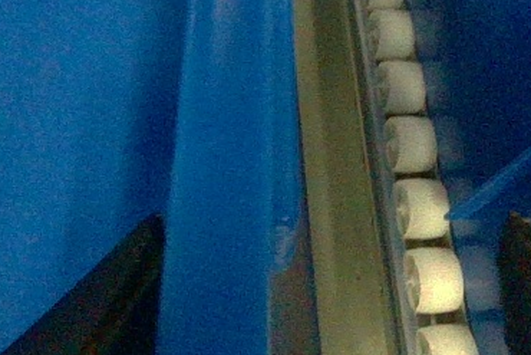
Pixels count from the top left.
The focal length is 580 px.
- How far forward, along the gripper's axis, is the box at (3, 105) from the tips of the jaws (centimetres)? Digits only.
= 14.8
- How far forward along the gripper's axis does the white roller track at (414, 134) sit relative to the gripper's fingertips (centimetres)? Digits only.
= 18.9
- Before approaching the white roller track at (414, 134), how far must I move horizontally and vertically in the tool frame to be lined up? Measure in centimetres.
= right by 5.8; down by 10.3
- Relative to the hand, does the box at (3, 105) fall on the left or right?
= left
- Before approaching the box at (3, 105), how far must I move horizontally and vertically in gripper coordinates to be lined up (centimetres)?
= left by 14.1; down by 6.2
